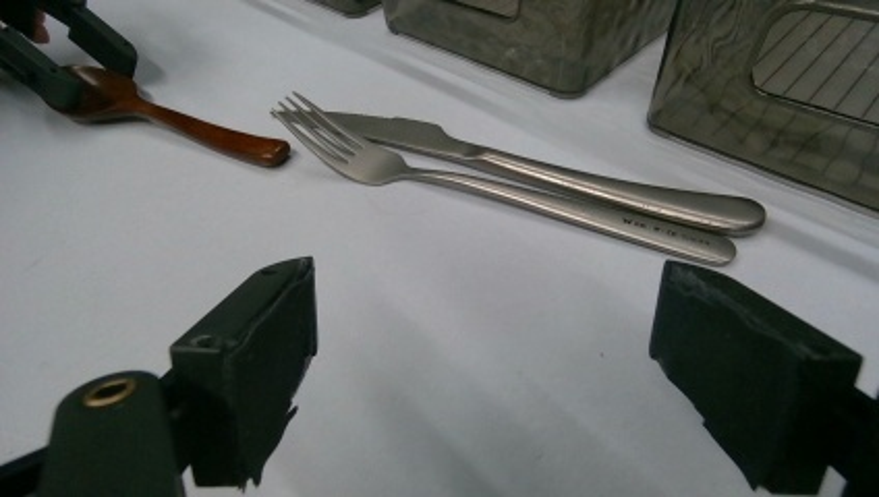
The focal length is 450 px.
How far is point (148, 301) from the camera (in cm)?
17.0
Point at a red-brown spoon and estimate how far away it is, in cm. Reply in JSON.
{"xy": [110, 100], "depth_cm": 25.0}
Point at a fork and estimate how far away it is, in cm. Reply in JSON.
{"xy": [374, 166], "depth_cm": 20.2}
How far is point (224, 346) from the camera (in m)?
0.061
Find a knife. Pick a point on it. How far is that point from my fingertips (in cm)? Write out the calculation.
Where the fingertips would meet: at (474, 275), depth ~ 11.2 cm
Knife: at (724, 214), depth ~ 15.9 cm
Forward = object depth - fingertip depth = 15.9 - 11.2 = 4.7 cm
Right of the fingertips ~ 9.3 cm
Down from the fingertips ~ -1.9 cm
Distance = sqrt(forward**2 + right**2 + down**2) = sqrt(4.7**2 + 9.3**2 + (-1.9)**2) = 10.6 cm
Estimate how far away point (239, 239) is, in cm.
18.6
